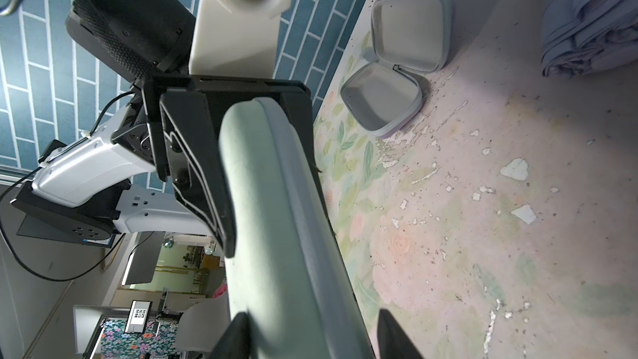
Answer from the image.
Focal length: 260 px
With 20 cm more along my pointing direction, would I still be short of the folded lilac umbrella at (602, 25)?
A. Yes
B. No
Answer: B
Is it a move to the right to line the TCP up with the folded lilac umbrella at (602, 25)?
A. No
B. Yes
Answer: B
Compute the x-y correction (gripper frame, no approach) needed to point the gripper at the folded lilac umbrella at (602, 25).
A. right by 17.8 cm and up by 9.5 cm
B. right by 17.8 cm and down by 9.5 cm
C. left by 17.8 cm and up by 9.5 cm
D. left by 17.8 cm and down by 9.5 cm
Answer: A
